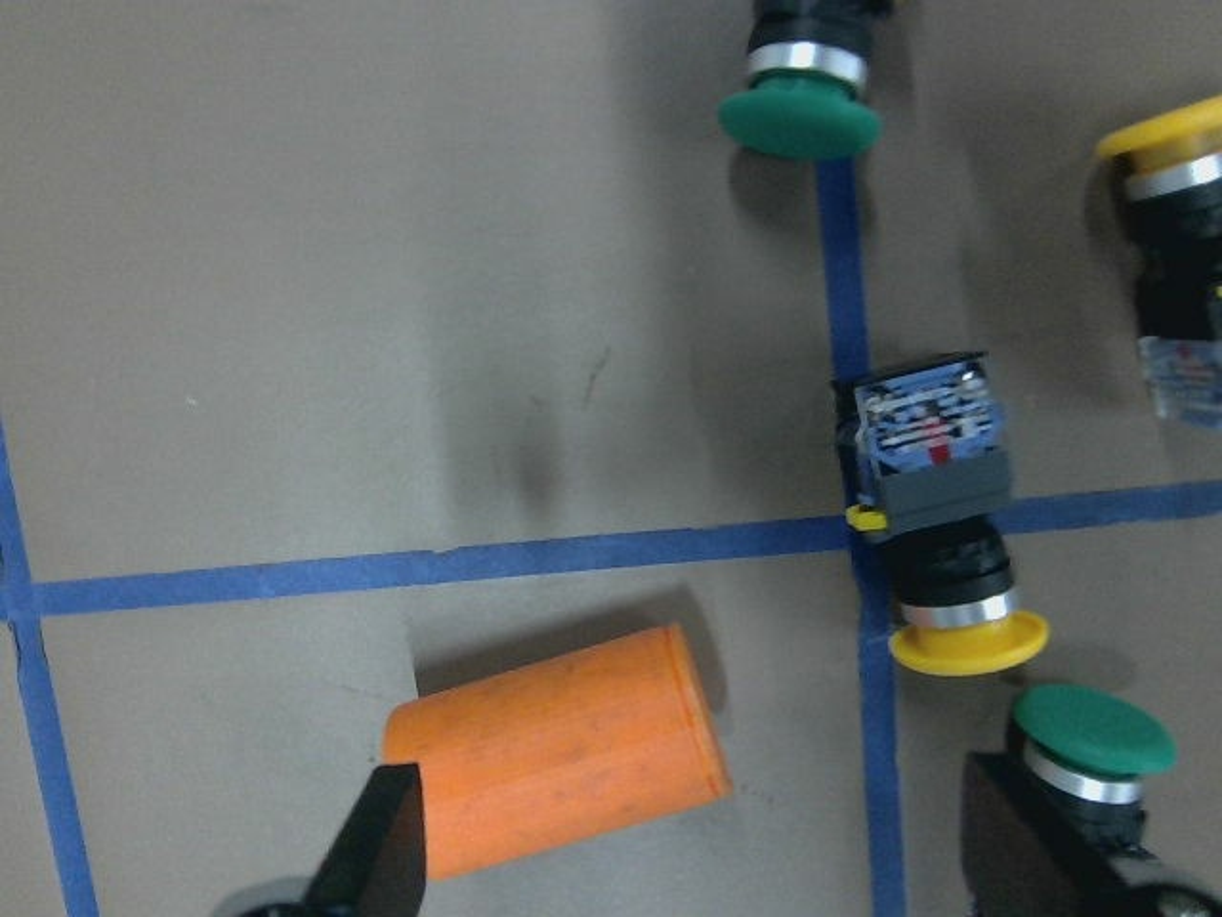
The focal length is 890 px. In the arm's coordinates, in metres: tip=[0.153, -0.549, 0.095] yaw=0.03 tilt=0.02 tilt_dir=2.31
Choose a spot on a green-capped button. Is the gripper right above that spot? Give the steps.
Green-capped button: pixel (1093, 730)
Spot straight below the gripper: (672, 678)
Error right in the image ≈ 0.107 m
Error up in the image ≈ -0.020 m
Image right, in the arm's axes = (cos(yaw), sin(yaw)) = (cos(0.03), sin(0.03)) = (1.000, 0.030)
Image up, in the arm's axes = (-sin(yaw), cos(yaw)) = (-0.030, 1.000)
Move = error right · image right + error up · image up = 0.107 · (1.000, 0.030) + (-0.020) · (-0.030, 1.000) = (0.108, -0.017) m
Goal = tip + move = (0.153, -0.549) + (0.108, -0.017) = (0.261, -0.566) m
Length of the move = √(0.108² + (-0.017)²) = 0.109 m
Lined up (within 0.02 m)? 0.109 ≥ 0.02, so no
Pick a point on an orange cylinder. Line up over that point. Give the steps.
Orange cylinder: pixel (575, 746)
Spot straight below the gripper: (672, 678)
Error right in the image ≈ -0.023 m
Error up in the image ≈ -0.014 m
Image right, in the arm's axes = (cos(yaw), sin(yaw)) = (cos(0.03), sin(0.03)) = (1.000, 0.030)
Image up, in the arm's axes = (-sin(yaw), cos(yaw)) = (-0.030, 1.000)
Move = error right · image right + error up · image up = -0.023 · (1.000, 0.030) + (-0.014) · (-0.030, 1.000) = (-0.023, -0.015) m
Goal = tip + move = (0.153, -0.549) + (-0.023, -0.015) = (0.130, -0.564) m
Length of the move = √((-0.023)² + (-0.015)²) = 0.027 m
Lined up to begin with (within 0.02 m)? 0.027 ≥ 0.02, so no
